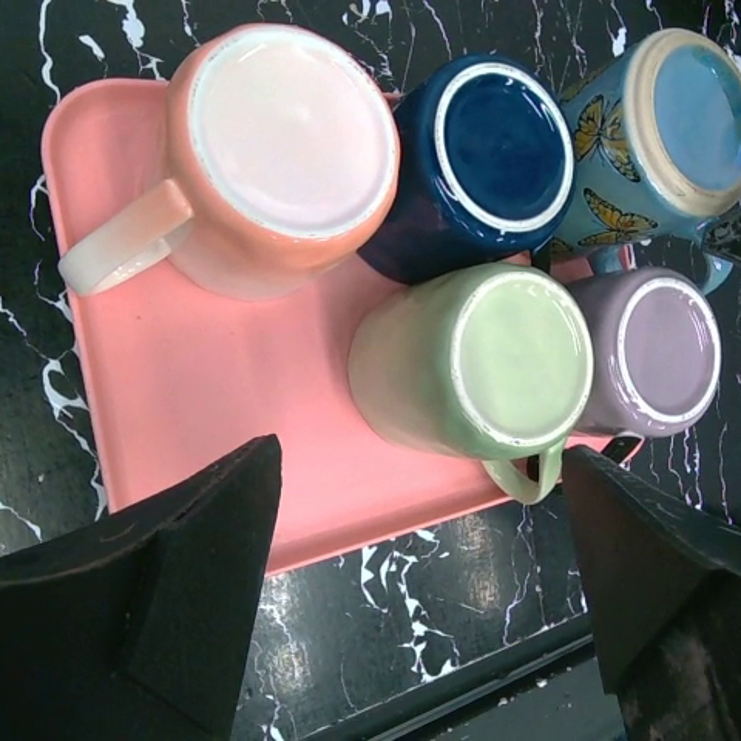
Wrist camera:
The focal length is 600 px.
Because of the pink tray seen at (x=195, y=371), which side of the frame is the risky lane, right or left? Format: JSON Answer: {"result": "left"}
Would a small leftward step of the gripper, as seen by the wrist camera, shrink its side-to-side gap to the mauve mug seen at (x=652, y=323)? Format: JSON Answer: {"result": "no"}
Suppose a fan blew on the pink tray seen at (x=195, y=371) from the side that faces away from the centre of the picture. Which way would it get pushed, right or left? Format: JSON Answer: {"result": "right"}
